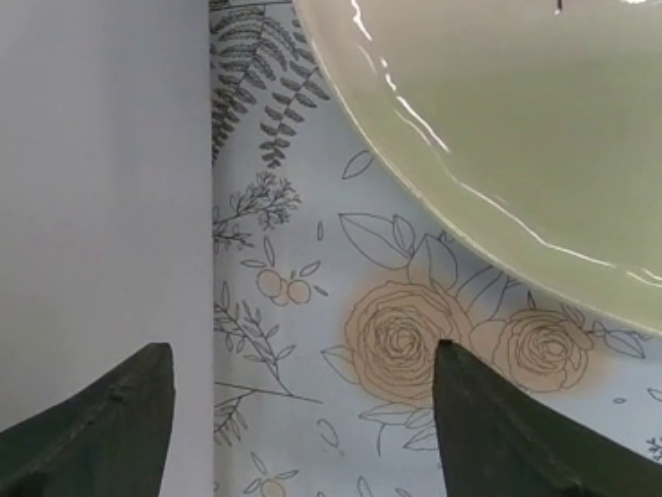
Operator: Distance, point (352, 2) to point (513, 51) (centimetres)? Say it as you would aloud.
Robot: four centimetres
Operator: What's the camera depth reading for point (598, 379) (centimetres)? Say it as you would aloud.
Robot: twenty-one centimetres
Operator: So how far away from us is point (429, 189) in this picture (centimetres)? Say it as you would aloud.
Robot: seventeen centimetres
Operator: How far is point (271, 146) from where the picture was taken (centimetres)? Say it as you would aloud.
Robot: twenty-two centimetres
Operator: How much distance separates the camera from point (352, 2) (centimetres)? Say it as you would aloud.
Robot: sixteen centimetres
Operator: Which is at a greater distance from the camera, point (67, 104) or point (513, 51)?
Robot: point (513, 51)
Operator: How much distance separates the camera from point (566, 40) (centimetres)? Say it as you would aloud.
Robot: fifteen centimetres
Operator: Q: distance between point (271, 146) and point (67, 104) (centimetres)? Say it as you would aloud.
Robot: ten centimetres
